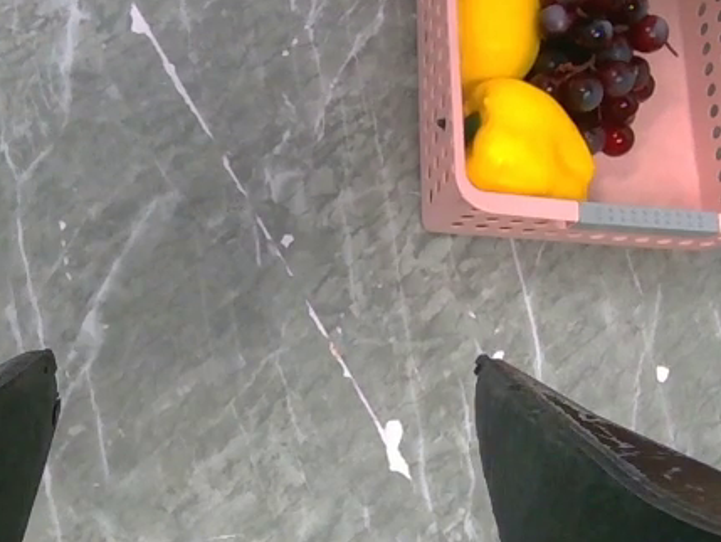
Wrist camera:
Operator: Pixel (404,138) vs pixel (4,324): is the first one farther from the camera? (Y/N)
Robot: Y.
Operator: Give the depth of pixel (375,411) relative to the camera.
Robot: 16.3 inches.
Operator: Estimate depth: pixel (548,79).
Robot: 16.8 inches.
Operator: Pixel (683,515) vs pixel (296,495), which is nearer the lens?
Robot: Pixel (683,515).
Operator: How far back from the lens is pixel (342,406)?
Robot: 16.1 inches.
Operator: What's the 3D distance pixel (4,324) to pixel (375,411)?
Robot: 8.3 inches.
